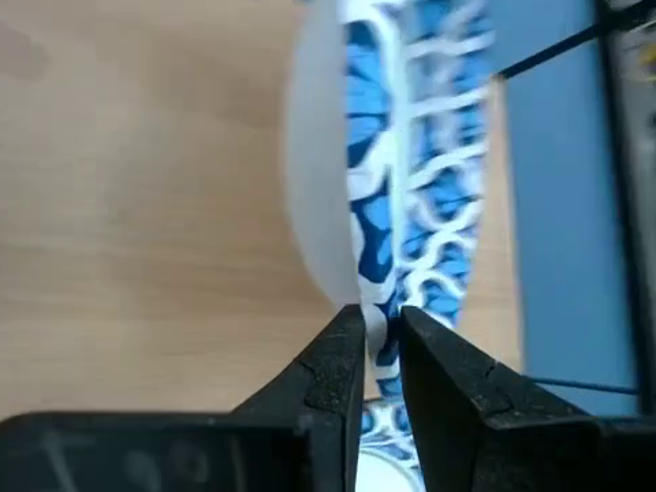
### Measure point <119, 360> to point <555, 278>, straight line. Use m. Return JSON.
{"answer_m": 0.348}

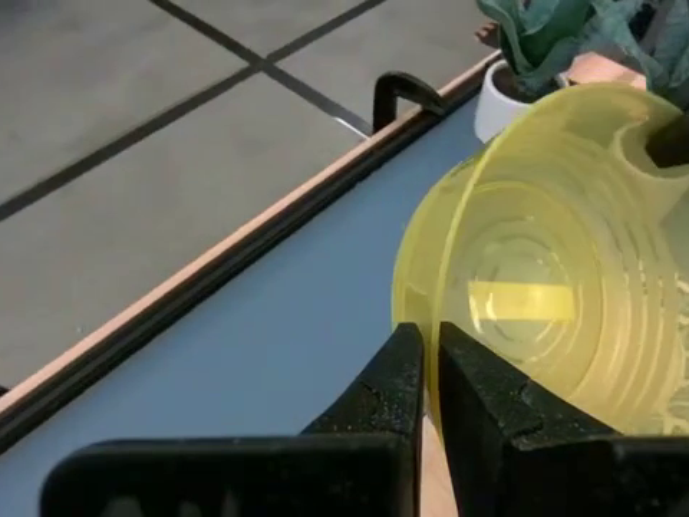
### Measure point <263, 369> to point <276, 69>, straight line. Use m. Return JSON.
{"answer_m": 2.011}

